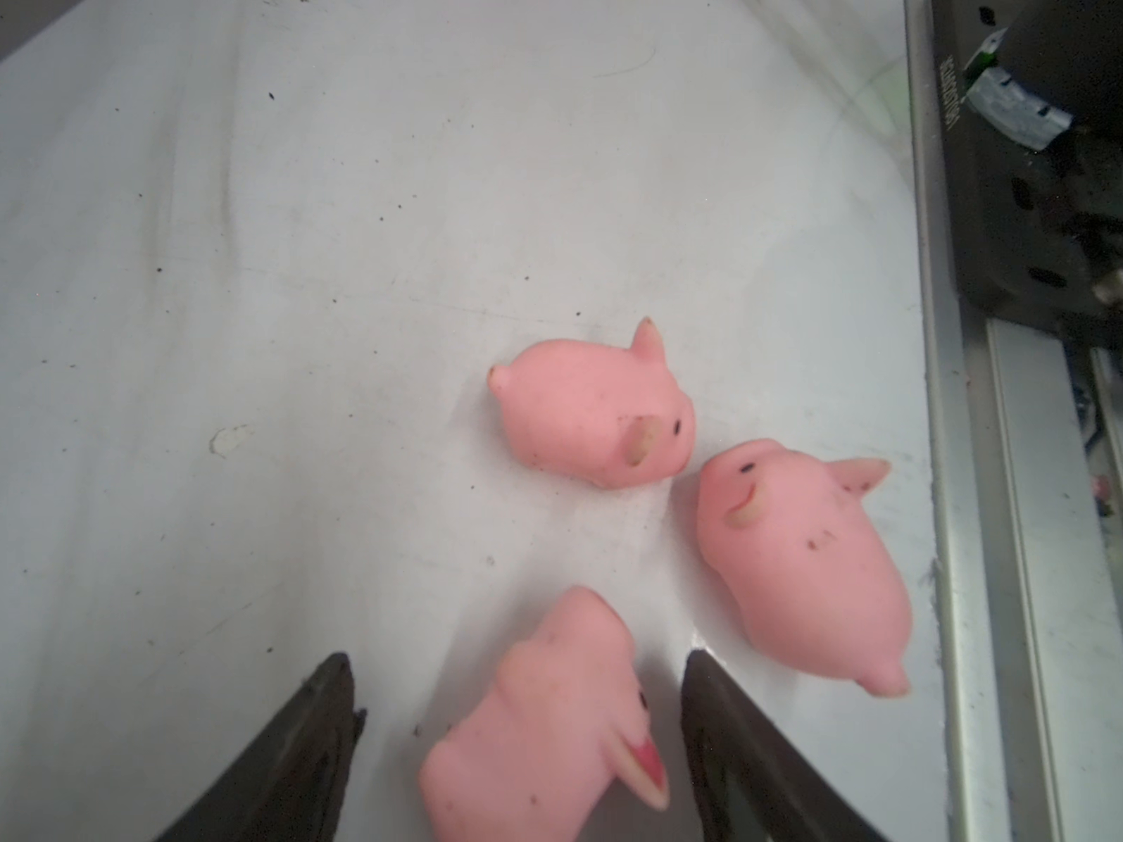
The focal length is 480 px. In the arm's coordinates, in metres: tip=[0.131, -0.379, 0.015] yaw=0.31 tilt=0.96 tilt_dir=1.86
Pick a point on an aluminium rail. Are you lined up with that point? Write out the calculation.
Aluminium rail: pixel (1035, 586)
Going straight down, the gripper lands at: (516, 684)
Gap right in the image ≈ 0.125 m
Gap up in the image ≈ 0.018 m
Image right, in the arm's axes = (cos(yaw), sin(yaw)) = (cos(0.31), sin(0.31)) = (0.952, 0.305)
Image up, in the arm's axes = (-sin(yaw), cos(yaw)) = (-0.305, 0.952)
Move = gap right × image right + gap up × image up = 0.125 × (0.952, 0.305) + 0.018 × (-0.305, 0.952) = (0.114, 0.055) m
Goal = tip + move = (0.131, -0.379) + (0.114, 0.055) = (0.245, -0.324) m
Length of the move = √(0.114² + 0.055²) = 0.127 m
Lined up (within 0.02 m)? 0.127 ≥ 0.02, so no
